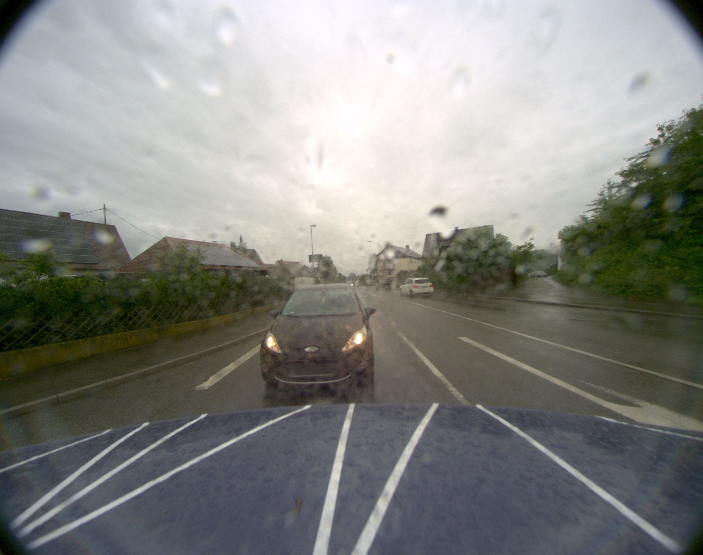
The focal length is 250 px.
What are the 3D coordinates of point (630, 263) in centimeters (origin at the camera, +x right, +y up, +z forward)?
(1484, 92, 1321)

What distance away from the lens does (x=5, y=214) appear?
1943 cm

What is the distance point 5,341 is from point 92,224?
28.1 m

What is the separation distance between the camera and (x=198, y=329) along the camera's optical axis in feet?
24.9

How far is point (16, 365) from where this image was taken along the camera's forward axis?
446cm

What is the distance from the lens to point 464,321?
8.92 m

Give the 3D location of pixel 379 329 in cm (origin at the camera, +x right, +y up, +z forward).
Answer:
(86, -159, 803)

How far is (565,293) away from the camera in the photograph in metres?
15.4

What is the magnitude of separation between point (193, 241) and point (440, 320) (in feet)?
63.3

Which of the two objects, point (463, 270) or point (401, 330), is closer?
point (401, 330)

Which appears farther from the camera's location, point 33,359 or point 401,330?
point 401,330

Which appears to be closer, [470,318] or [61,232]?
[470,318]

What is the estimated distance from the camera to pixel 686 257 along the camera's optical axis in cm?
1072

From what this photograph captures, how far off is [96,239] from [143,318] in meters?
26.0

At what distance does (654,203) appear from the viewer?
1168 centimetres

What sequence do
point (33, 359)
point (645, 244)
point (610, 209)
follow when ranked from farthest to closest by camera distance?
point (610, 209) > point (645, 244) > point (33, 359)

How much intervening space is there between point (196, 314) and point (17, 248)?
23241mm

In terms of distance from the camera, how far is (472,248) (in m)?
20.5

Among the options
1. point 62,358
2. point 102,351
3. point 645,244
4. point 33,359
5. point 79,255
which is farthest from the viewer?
point 79,255

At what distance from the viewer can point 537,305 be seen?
40.8 feet

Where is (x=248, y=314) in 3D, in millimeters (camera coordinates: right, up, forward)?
(-4343, -1422, 10217)

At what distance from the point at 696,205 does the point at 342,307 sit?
1623cm

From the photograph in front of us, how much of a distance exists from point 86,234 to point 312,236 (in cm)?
2098
